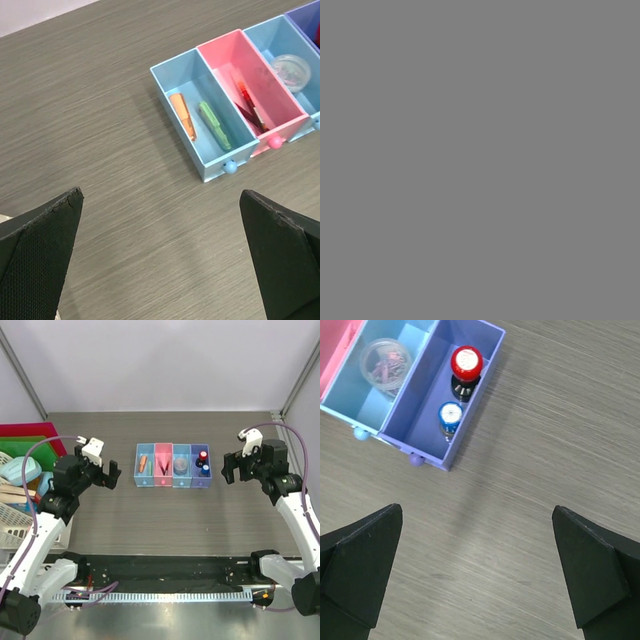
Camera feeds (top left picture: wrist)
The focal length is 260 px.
Question: In a straight line, how far is the thin red-and-black pens at (252, 109) from the fingertips (mm)? Answer in JSON.
Answer: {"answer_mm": 300}

Question: Measure how far the pink box at (287, 130) is from the gripper's fingertips. In mm, please. Answer in JSON.
Answer: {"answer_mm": 260}

Question: hmm, the green eraser at (215, 125)... left of my hand or right? Answer in JSON.
Answer: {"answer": "right"}

Question: can u tell if the light blue box at (212, 170) is left or right of gripper
Answer in JSON.
Answer: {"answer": "right"}

Question: how far do I still have to push forward to be even with the light blue box at (212, 170)
In mm, please. Answer in JSON.
Answer: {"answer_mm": 126}

Question: What's the camera depth reading for the green eraser at (215, 125) (mm)? Answer in JSON.
Answer: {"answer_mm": 382}

